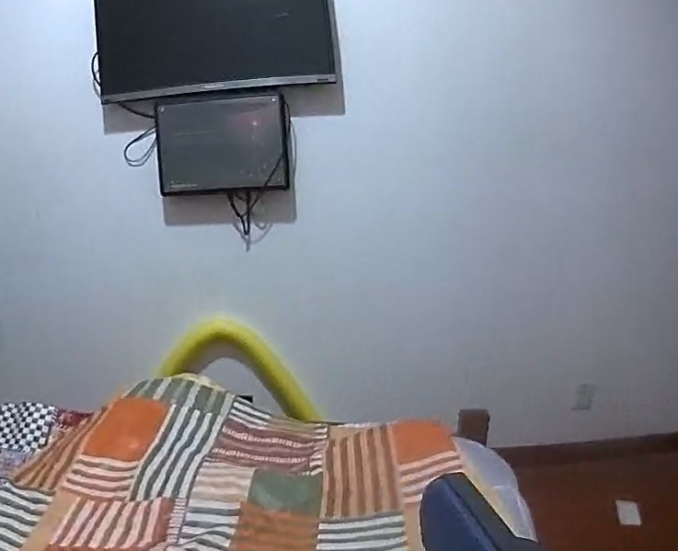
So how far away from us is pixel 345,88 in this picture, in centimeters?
From the lens, pixel 345,88 is about 170.1 cm away.
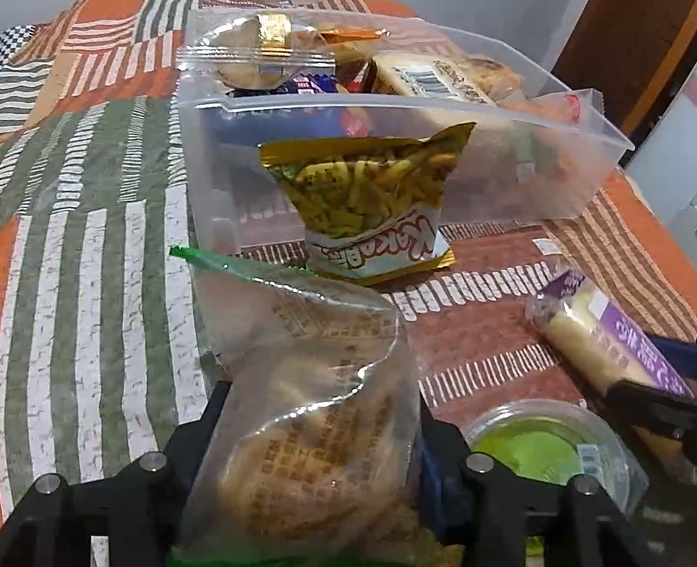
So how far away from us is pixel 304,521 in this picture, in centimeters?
From the lens, pixel 304,521 is about 6.9 cm away.
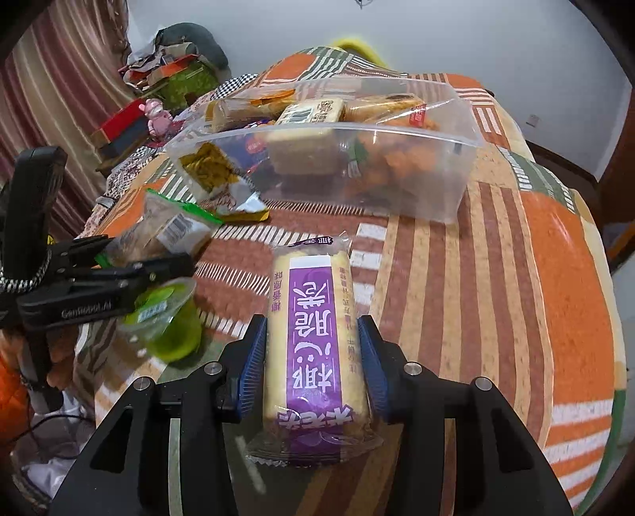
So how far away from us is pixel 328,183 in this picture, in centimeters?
From the lens, pixel 328,183 is about 17.4 cm away.
